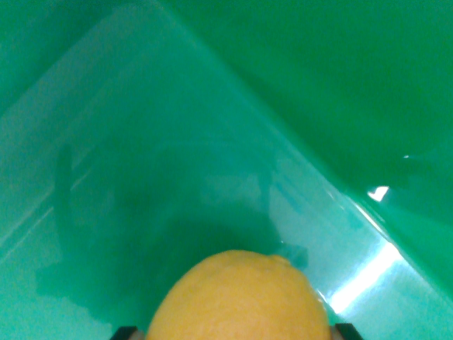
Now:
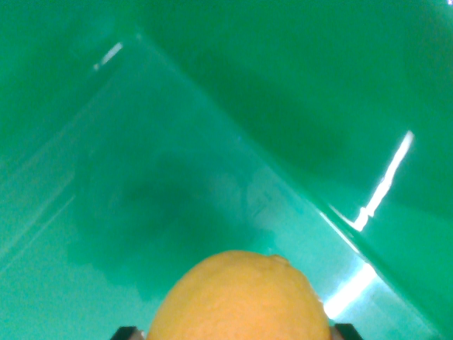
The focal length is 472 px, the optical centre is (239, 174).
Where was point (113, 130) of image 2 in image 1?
[83, 81]
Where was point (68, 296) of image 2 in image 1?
[27, 289]
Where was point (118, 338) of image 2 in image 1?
on the gripper
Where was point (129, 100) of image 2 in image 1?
[103, 43]
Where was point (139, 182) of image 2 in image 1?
[116, 147]
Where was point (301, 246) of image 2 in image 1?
[317, 229]
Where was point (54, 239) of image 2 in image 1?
[8, 217]
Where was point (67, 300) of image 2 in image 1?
[25, 293]
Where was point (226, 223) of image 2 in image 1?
[225, 200]
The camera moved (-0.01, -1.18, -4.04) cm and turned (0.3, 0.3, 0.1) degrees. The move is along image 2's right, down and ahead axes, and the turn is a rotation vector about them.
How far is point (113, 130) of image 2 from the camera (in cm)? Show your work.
In image 1: (83, 81)
Lens distortion: small
With the camera's turn undone = (83, 81) rotated by (-0.3, -0.3, -0.1) degrees = (80, 84)
Parallax in y = 84 - 130 = -46 px
Pixels from centre = 84 - 174 = -90 px
Depth = (focal length · move down - pixels from centre · move ahead) / parallax = (472 · (-1.18) - (-90) · (-4.04)) / (-46) = (-556.96 - 363.6) / (-46) = -920.56 / (-46) = 20.0 cm
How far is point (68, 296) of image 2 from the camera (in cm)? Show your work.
In image 1: (27, 289)
Lens distortion: small
With the camera's turn undone = (27, 289) rotated by (-0.3, -0.3, -0.1) degrees = (24, 292)
Parallax in x = 24 - 68 = -44 px
Pixels from centre = 24 - 239 = -215 px
Depth = (focal length · move right - pixels from centre · move ahead) / parallax = (472 · (-0.01) - (-215) · (-4.04)) / (-44) = (-4.72 - 868.6) / (-44) = -873.32 / (-44) = 19.8 cm
